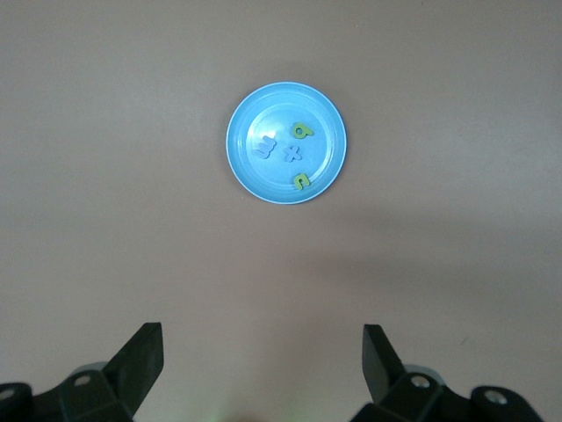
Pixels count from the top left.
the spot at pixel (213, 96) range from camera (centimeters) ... 57.6
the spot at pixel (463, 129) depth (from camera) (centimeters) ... 58.0
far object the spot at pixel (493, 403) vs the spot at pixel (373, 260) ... spot at pixel (373, 260)
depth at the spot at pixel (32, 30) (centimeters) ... 56.2
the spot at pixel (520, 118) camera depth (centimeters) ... 57.6
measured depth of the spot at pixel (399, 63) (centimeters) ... 56.4
